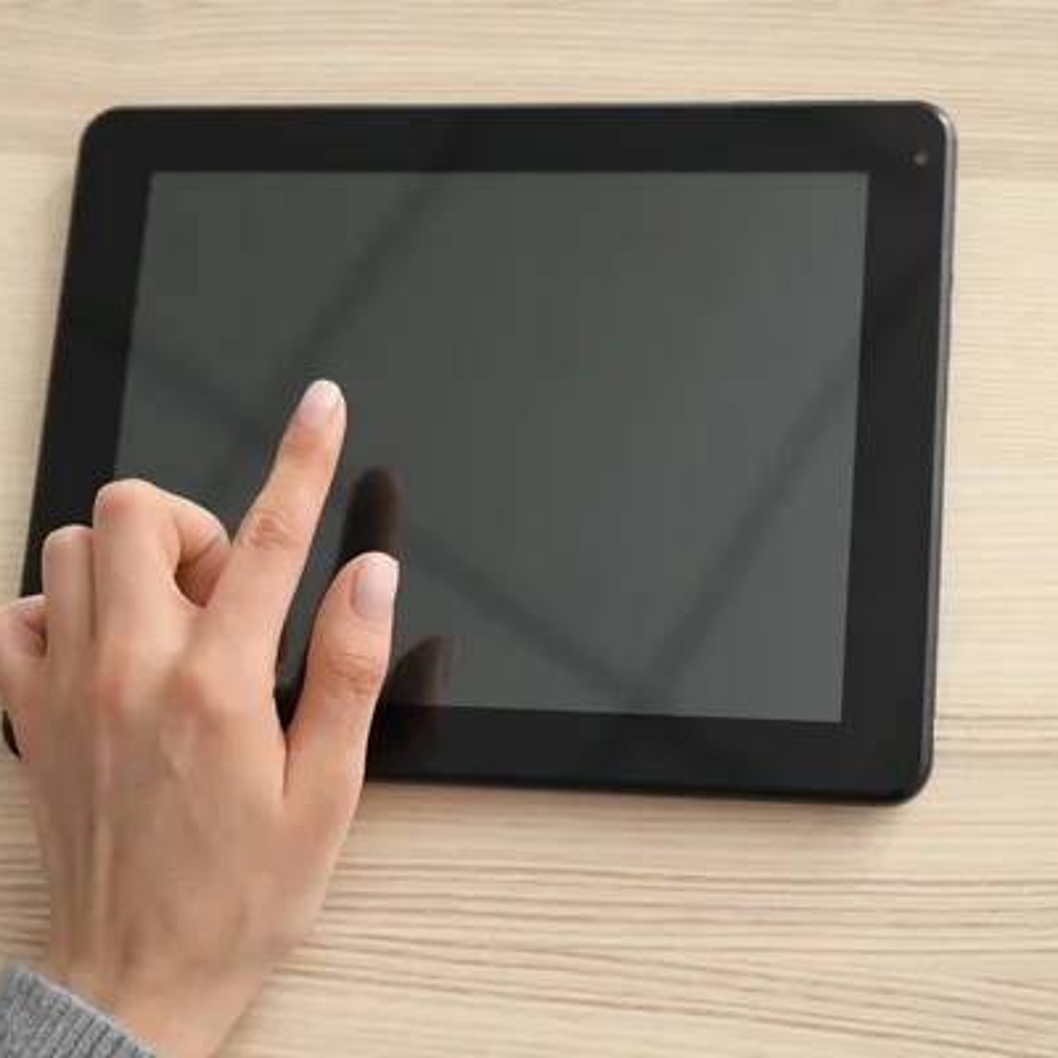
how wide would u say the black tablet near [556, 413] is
9.8 inches

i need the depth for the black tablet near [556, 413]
25.9 inches

